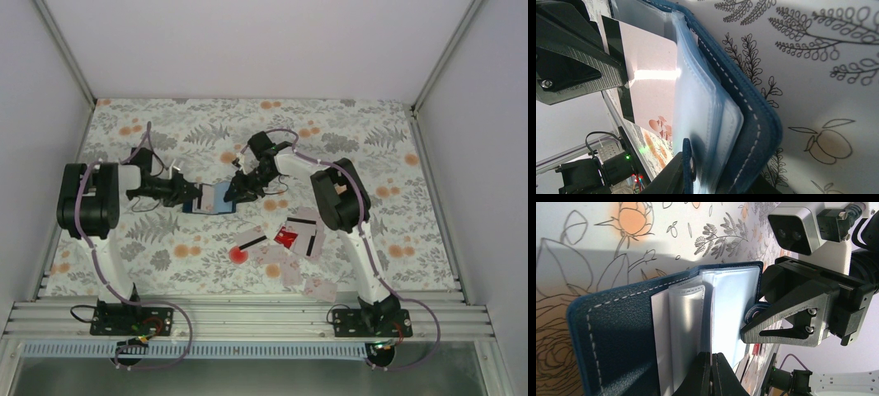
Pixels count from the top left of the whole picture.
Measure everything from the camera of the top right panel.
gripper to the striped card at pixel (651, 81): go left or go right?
left
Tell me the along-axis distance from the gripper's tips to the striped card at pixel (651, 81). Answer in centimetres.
2.9 centimetres
